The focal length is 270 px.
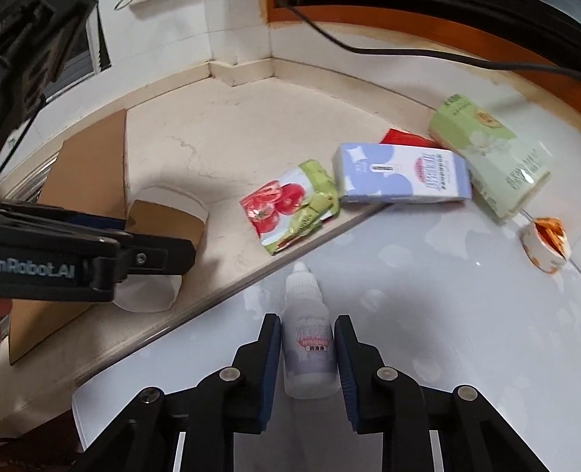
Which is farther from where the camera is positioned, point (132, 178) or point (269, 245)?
point (132, 178)

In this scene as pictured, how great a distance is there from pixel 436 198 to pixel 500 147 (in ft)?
0.234

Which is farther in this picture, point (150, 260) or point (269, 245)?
point (269, 245)

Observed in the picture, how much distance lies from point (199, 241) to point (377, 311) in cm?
11.9

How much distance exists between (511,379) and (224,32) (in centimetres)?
62.0

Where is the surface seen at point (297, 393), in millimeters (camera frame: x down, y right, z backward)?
(64, 2, -99)

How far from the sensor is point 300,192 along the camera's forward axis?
16.6 centimetres

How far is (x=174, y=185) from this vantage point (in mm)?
230

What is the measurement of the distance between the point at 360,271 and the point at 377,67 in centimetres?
25.2

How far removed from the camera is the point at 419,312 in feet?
0.449

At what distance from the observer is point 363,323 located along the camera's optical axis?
13.6 centimetres

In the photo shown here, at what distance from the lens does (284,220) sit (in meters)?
0.163

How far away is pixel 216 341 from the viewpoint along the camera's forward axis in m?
0.135

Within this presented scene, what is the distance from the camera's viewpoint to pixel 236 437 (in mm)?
101

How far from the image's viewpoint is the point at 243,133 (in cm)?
28.4

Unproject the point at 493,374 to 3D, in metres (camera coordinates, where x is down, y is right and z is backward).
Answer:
(0.075, 0.114, -0.105)

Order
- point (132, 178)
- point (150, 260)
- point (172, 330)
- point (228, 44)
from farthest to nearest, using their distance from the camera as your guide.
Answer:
point (228, 44), point (132, 178), point (172, 330), point (150, 260)

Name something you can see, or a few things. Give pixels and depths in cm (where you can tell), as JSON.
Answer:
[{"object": "glossy white board", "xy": [468, 330], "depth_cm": 12.6}, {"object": "small white dropper bottle", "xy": [310, 343], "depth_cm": 10.1}, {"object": "small orange-stained cup", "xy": [547, 243]}]
